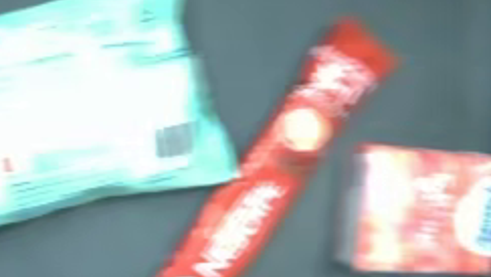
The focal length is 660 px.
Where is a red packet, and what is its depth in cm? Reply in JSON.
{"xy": [350, 63], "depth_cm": 28.2}
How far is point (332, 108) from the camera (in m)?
0.28
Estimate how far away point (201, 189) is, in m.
0.27
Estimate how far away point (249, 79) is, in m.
0.28
